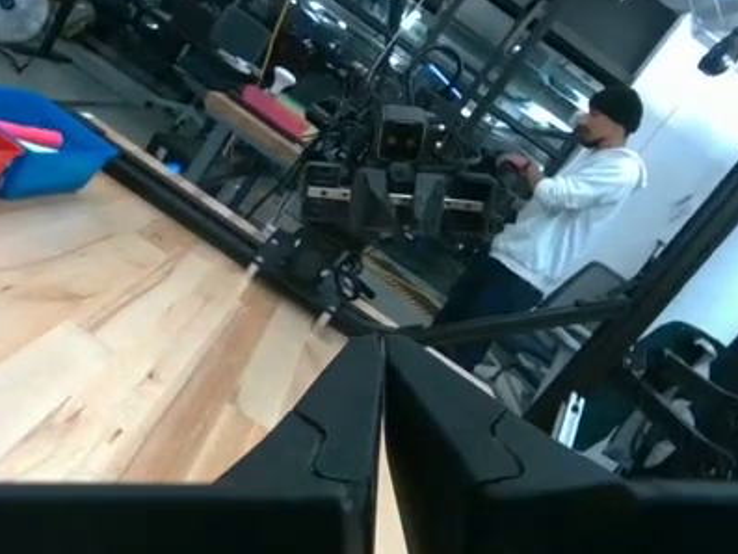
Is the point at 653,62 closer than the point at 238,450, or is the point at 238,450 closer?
the point at 238,450

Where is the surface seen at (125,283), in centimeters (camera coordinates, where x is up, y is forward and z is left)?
(-0.6, 52.4, 21.8)

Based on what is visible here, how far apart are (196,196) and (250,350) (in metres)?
0.383

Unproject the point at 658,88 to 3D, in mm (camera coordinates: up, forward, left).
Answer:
(1145, 3716, -1748)

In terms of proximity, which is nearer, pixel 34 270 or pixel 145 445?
pixel 145 445

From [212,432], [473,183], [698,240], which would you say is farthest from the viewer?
[698,240]

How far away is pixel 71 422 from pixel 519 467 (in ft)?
1.140

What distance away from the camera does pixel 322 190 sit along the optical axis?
1.973ft

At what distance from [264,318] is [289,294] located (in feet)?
0.349

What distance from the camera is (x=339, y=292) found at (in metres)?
0.784

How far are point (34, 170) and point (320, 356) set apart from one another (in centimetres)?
33.9

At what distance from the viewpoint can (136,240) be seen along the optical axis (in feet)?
2.013

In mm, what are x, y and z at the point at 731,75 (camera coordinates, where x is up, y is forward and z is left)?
(1205, 3676, -2153)

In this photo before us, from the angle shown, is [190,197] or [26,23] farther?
[26,23]

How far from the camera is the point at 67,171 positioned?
22.32 inches

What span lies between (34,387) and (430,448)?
1.129ft

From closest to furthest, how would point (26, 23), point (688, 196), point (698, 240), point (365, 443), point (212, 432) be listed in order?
1. point (365, 443)
2. point (212, 432)
3. point (698, 240)
4. point (26, 23)
5. point (688, 196)

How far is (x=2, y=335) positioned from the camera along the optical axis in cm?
36.7

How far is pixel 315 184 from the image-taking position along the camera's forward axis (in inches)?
23.66

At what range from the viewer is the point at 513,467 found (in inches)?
2.45

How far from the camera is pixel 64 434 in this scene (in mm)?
334

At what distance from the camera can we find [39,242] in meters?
0.489

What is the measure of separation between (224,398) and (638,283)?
1.733ft
